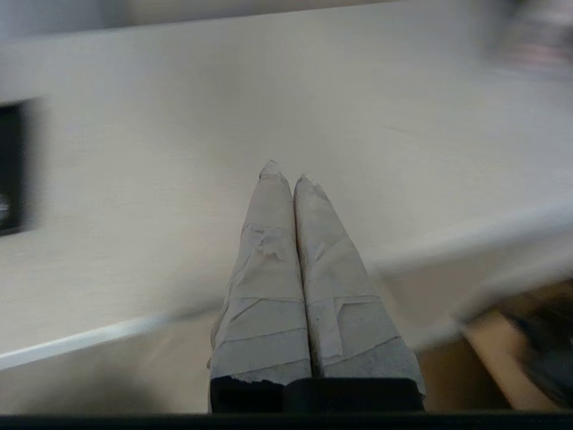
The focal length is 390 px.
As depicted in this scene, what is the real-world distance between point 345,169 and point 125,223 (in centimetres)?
31.5

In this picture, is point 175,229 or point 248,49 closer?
point 175,229

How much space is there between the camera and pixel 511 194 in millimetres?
584

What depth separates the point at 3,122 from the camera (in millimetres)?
540

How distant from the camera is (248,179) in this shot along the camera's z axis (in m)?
0.54

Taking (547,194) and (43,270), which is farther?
(547,194)

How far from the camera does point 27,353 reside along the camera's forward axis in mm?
379

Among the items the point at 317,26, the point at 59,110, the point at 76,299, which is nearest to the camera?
the point at 76,299

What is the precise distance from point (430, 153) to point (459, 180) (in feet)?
0.20

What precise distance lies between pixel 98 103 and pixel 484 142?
0.61 metres

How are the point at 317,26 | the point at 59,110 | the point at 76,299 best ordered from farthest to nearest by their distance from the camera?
1. the point at 317,26
2. the point at 59,110
3. the point at 76,299

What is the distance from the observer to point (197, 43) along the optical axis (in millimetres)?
703

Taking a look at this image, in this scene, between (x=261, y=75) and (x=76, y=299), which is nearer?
(x=76, y=299)

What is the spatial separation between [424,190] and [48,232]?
0.50m

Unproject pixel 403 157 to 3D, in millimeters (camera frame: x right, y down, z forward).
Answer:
(175, -86, 589)

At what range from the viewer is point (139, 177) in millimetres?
510

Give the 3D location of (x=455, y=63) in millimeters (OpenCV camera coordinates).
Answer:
(318, -288, 749)

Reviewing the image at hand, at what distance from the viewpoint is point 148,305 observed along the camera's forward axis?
41.8cm

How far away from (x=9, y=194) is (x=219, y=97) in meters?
0.34

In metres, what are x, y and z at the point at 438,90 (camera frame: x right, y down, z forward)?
(0.264, -0.218, 0.689)

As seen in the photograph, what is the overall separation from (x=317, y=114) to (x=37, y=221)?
437 millimetres

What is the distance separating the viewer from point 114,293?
0.42m

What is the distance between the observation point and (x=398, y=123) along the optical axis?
2.062 feet
